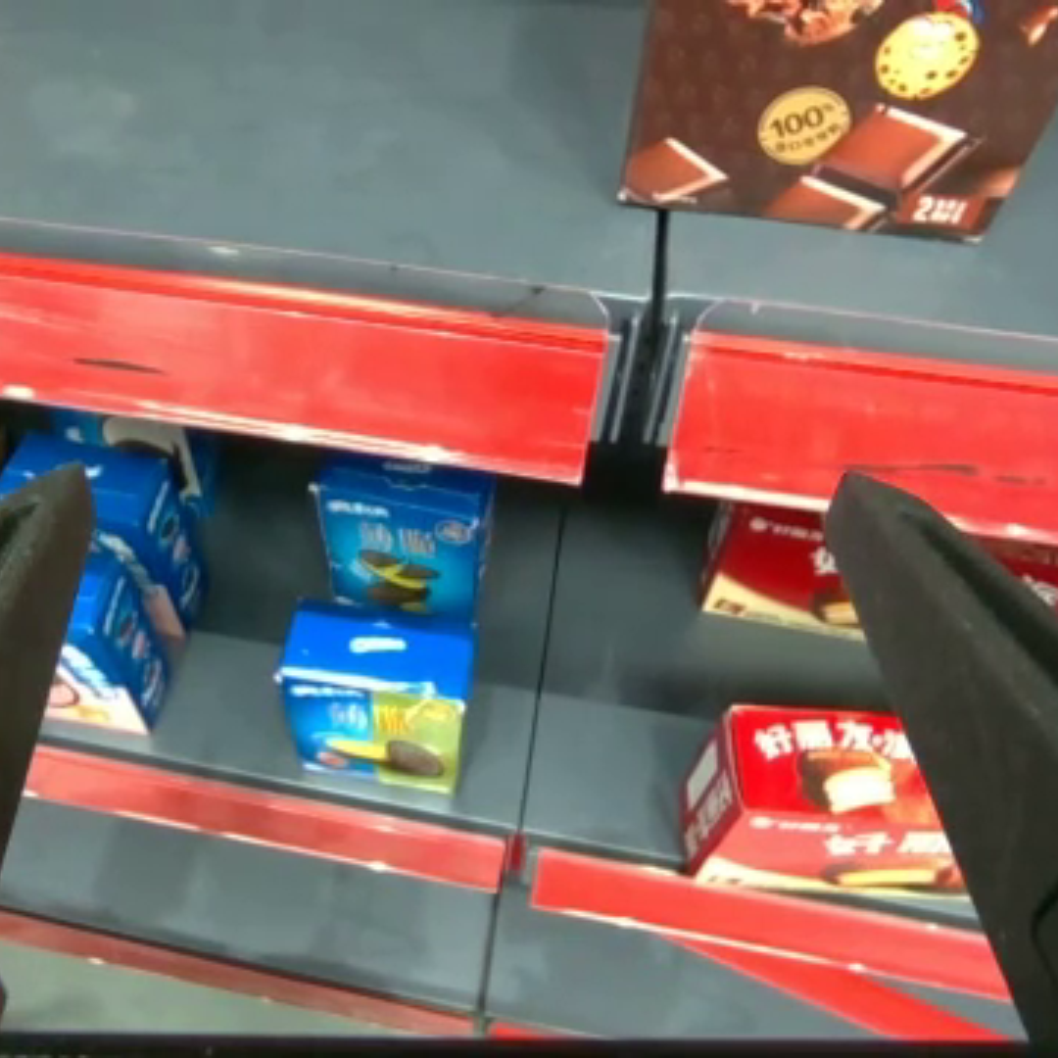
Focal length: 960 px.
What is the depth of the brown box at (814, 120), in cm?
20.2
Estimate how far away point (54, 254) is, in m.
0.25
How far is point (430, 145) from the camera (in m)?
0.26
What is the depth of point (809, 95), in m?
0.21
